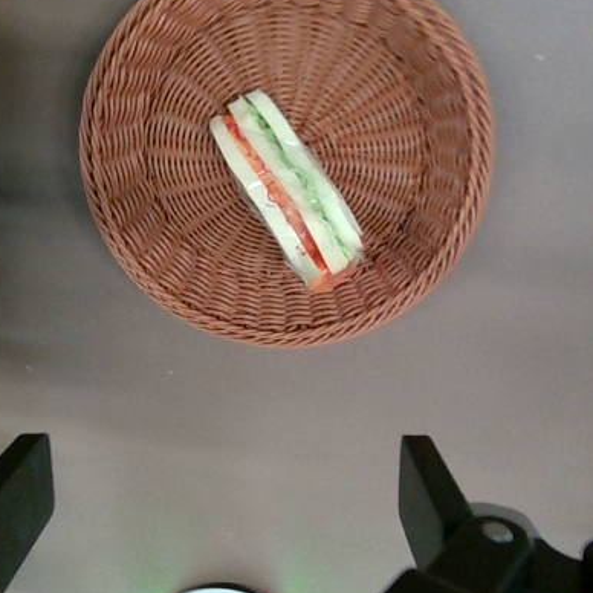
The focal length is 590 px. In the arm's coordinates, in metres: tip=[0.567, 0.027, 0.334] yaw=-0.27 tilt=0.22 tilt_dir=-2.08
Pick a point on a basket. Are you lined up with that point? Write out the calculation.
Basket: pixel (149, 246)
Going straight down, the gripper lands at: (273, 192)
Offset right in the picture ≈ -0.102 m
Offset up in the picture ≈ -0.059 m
Picture right, in the arm's axes = (cos(yaw), sin(yaw)) = (cos(-0.27), sin(-0.27)) = (0.964, -0.267)
Picture up, in the arm's axes = (-sin(yaw), cos(yaw)) = (0.267, 0.964)
Move = offset right × picture right + offset up × picture up = -0.102 × (0.964, -0.267) + (-0.059) × (0.267, 0.964) = (-0.114, -0.030) m
Target = tip + move = (0.567, 0.027) + (-0.114, -0.030) = (0.453, -0.003) m
Length of the move = √((-0.114)² + (-0.030)²) = 0.118 m
Lined up (within 0.02 m)? 0.118 ≥ 0.02, so no
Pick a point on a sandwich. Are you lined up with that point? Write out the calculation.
Sandwich: pixel (288, 190)
Going straight down, the gripper lands at: (273, 192)
Offset right in the picture ≈ 0.010 m
Offset up in the picture ≈ 0.002 m
Picture right, in the arm's axes = (cos(yaw), sin(yaw)) = (cos(-0.27), sin(-0.27)) = (0.964, -0.267)
Picture up, in the arm's axes = (-sin(yaw), cos(yaw)) = (0.267, 0.964)
Move = offset right × picture right + offset up × picture up = 0.010 × (0.964, -0.267) + 0.002 × (0.267, 0.964) = (0.010, -0.001) m
Target = tip + move = (0.567, 0.027) + (0.010, -0.001) = (0.577, 0.026) m
Length of the move = √(0.010² + (-0.001)²) = 0.010 m
Lined up (within 0.02 m)? 0.010 < 0.02, so yes
